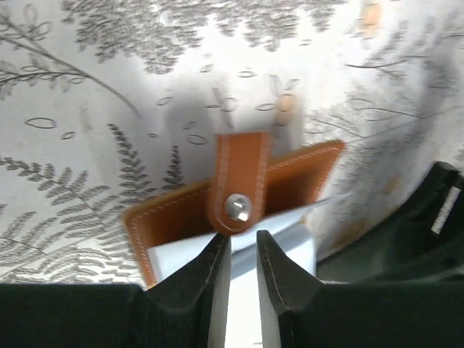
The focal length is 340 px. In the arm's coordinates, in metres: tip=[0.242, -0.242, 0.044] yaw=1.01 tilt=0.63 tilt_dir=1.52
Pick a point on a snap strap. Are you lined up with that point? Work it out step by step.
Snap strap: at (239, 182)
Going straight down, the gripper lands at: (212, 199)
Error right in the picture ≈ -0.002 m
Error up in the picture ≈ 0.027 m
Picture right, in the arm's axes = (cos(yaw), sin(yaw)) = (cos(1.01), sin(1.01)) = (0.532, 0.847)
Picture up, in the arm's axes = (-sin(yaw), cos(yaw)) = (-0.847, 0.532)
Move = error right · picture right + error up · picture up = -0.002 · (0.532, 0.847) + 0.027 · (-0.847, 0.532) = (-0.024, 0.013) m
New position = tip + move = (0.242, -0.242) + (-0.024, 0.013) = (0.218, -0.229) m
Distance to move = √((-0.024)² + 0.013²) = 0.027 m
Lined up (within 0.02 m)? 0.027 ≥ 0.02, so no
